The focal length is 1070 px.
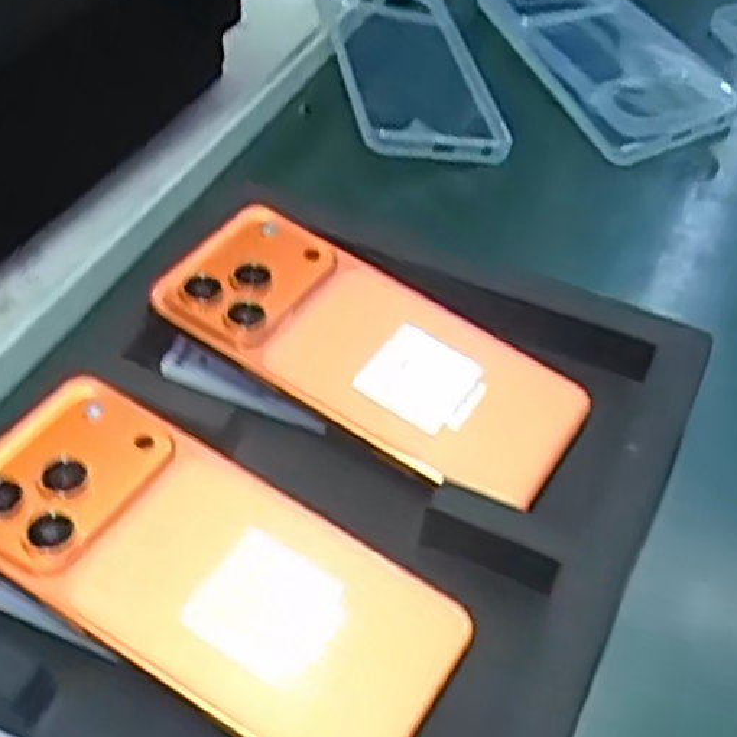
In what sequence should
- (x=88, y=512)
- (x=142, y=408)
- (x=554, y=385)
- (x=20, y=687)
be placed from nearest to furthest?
(x=20, y=687) < (x=88, y=512) < (x=142, y=408) < (x=554, y=385)

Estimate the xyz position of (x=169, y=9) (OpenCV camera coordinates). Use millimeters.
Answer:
(-91, -164, 504)

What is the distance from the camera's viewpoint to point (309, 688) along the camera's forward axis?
0.32 m

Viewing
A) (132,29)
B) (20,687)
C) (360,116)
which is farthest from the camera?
(360,116)

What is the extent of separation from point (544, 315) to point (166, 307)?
5.93 inches

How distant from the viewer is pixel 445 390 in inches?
15.89

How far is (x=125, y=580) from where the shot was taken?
0.33 meters

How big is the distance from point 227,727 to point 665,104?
42.5 cm

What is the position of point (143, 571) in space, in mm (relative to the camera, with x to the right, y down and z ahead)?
(-70, 64, 332)

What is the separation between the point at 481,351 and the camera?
42.5cm

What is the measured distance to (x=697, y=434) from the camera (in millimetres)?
670

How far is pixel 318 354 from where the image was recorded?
39.9 cm

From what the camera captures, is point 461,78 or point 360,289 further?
point 461,78

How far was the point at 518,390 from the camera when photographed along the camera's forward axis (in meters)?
0.41

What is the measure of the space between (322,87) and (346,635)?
1.127 feet

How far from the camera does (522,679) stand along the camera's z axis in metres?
0.33

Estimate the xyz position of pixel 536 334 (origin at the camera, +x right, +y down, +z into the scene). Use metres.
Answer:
(0.069, -0.014, 0.436)

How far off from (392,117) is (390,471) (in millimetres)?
230

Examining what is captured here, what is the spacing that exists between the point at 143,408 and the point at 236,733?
0.12m

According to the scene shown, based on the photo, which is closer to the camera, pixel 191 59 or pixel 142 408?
pixel 142 408

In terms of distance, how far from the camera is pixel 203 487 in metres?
0.36

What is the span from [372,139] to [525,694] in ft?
1.02

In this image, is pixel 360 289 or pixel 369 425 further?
pixel 360 289
